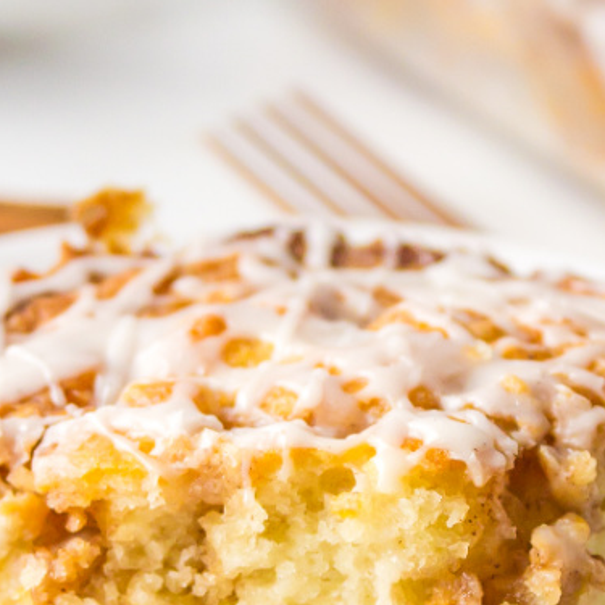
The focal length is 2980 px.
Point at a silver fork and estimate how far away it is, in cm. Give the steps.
Position in the image: (320, 163)
Edge pixels: (215, 128), (473, 226)
Span in the image = √((473 − 215)² + (226 − 128)²) = 276 px
Physical span ≈ 3.5 cm
Distance = focal length × physical span ÷ span in the image = 2980 × 3.5 ÷ 276 = 37.8 cm
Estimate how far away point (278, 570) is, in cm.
25.4
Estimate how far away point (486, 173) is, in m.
0.41
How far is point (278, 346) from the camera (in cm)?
26.5
